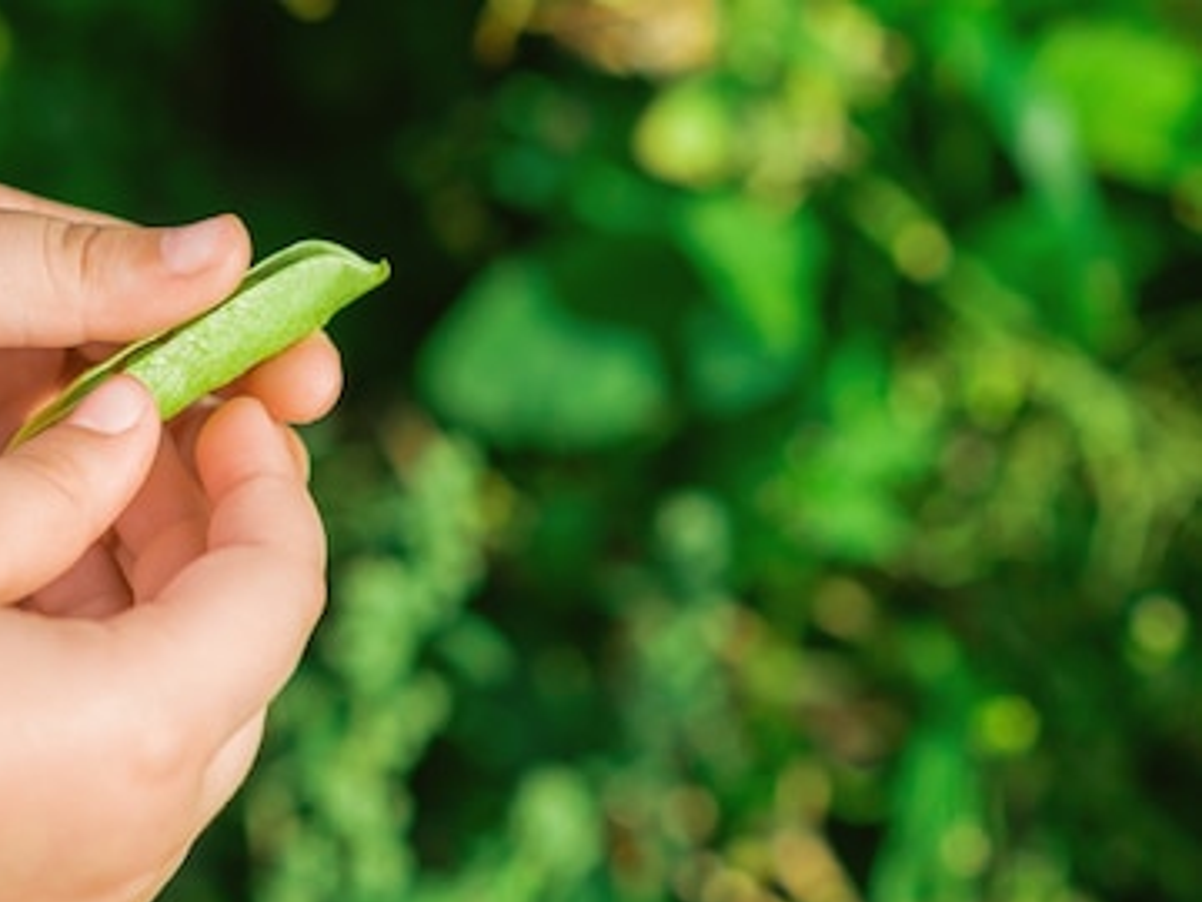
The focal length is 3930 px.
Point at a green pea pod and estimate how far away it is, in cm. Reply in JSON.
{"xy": [232, 329], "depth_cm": 48.3}
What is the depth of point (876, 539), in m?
0.582
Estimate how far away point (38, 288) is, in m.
0.490
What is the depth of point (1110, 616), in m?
0.585
